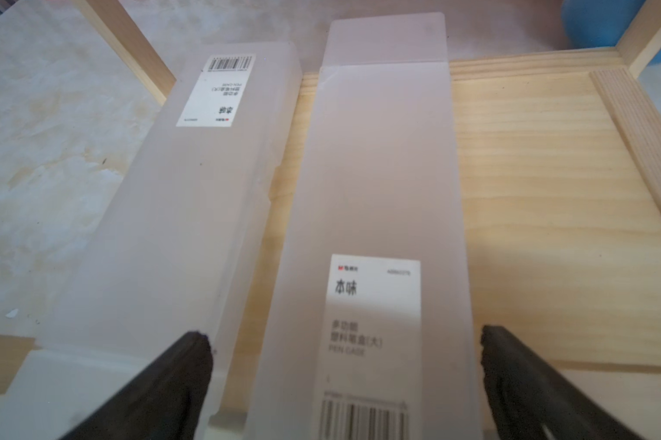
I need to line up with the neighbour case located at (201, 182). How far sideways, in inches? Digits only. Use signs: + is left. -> 2.8
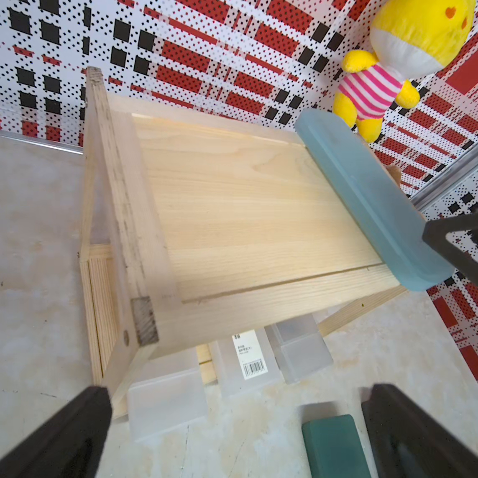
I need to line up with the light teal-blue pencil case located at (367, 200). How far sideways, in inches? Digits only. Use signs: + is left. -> -4.9
